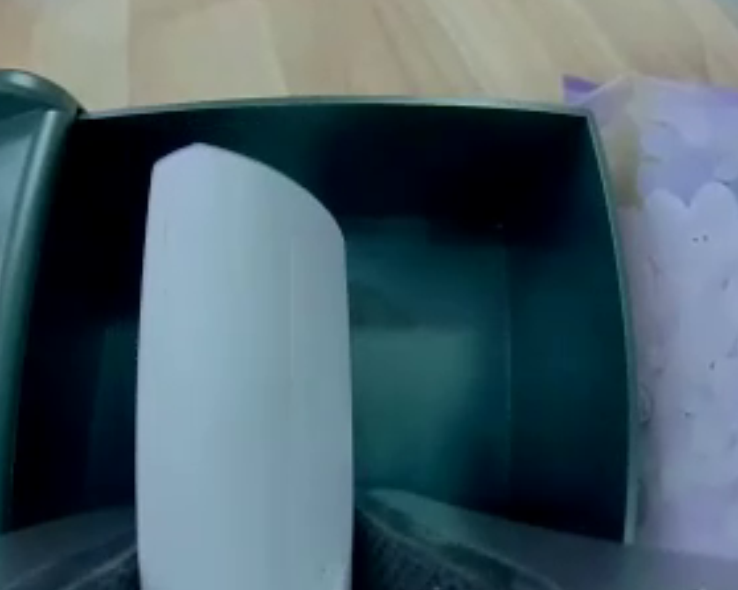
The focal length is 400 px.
Estimate the camera's range to the open dark green container seen at (469, 329). (in inches)
5.2
Between the point at (390, 67) and the white remote control seen at (242, 408), what's the distance? (in inches)
6.2
How far is the white remote control seen at (242, 408) from me, looking through this camera? (in inches)
2.4
Please tell me the depth of the point at (99, 562) as seen from the camera. (in inches)
2.1
So how far is the open dark green container seen at (469, 329) from the point at (599, 205)? (in inches)
2.2
Calculate the distance from the point at (249, 33) to the point at (212, 533). (in inches)
8.2
